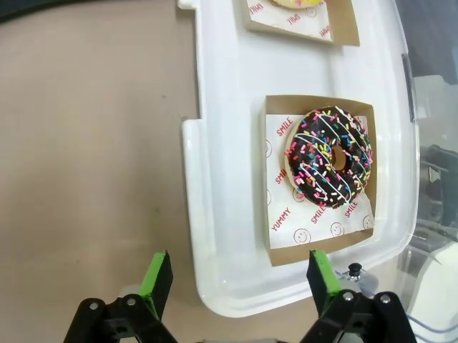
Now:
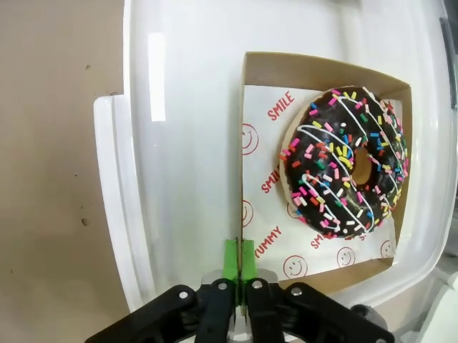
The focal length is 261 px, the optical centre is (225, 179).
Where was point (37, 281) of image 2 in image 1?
[106, 270]
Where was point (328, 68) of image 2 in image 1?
[336, 102]
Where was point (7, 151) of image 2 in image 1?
[89, 154]
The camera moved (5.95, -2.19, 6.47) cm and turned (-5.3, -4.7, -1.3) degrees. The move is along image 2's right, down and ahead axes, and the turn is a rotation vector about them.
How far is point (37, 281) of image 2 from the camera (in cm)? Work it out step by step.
In image 1: (106, 270)
Lens distortion: too large to triangulate
Depth ≈ 16.0 cm
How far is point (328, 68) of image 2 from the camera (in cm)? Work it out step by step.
In image 1: (336, 102)
Lens distortion: too large to triangulate
Depth ≈ 13.5 cm
